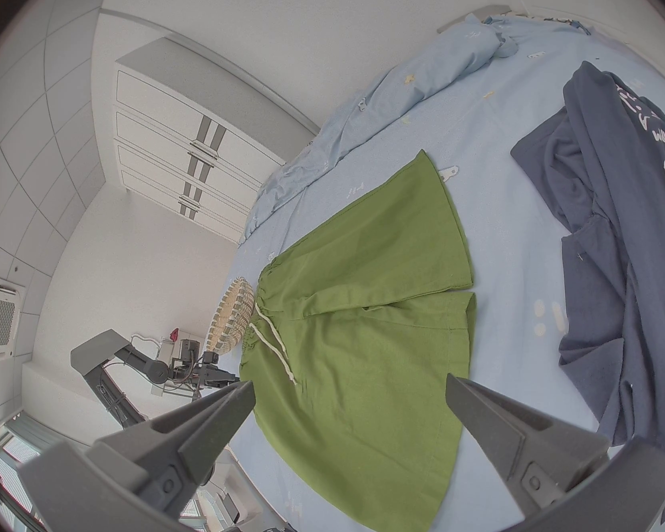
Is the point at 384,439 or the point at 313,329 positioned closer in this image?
the point at 384,439

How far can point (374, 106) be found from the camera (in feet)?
1.704

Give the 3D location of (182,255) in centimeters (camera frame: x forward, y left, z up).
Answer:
(284.4, 233.8, 18.9)

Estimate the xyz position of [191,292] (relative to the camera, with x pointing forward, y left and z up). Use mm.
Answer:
(2961, 2270, -393)

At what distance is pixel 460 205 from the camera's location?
0.777 ft

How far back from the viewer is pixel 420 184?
301mm

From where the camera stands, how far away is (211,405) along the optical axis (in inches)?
2.35

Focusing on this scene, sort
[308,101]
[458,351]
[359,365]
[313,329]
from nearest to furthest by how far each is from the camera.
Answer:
[458,351], [359,365], [313,329], [308,101]

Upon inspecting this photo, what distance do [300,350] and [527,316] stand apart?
0.993 ft

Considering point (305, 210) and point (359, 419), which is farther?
point (305, 210)

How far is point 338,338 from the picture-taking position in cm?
29.5

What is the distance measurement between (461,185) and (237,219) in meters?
2.227

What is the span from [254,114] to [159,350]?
3.244 meters

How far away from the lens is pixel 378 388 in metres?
0.212

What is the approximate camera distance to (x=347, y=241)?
36.0 cm

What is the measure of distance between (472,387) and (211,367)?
54.5cm

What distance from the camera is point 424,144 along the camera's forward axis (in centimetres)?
34.8

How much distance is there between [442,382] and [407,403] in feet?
0.148

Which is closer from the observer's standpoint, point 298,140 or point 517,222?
point 517,222

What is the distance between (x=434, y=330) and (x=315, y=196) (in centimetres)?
56.7

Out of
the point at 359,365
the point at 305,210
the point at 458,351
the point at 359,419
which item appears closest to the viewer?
the point at 458,351

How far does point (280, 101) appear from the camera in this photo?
4.539 ft

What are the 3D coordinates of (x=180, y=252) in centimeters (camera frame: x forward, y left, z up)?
(281.7, 236.4, 24.5)
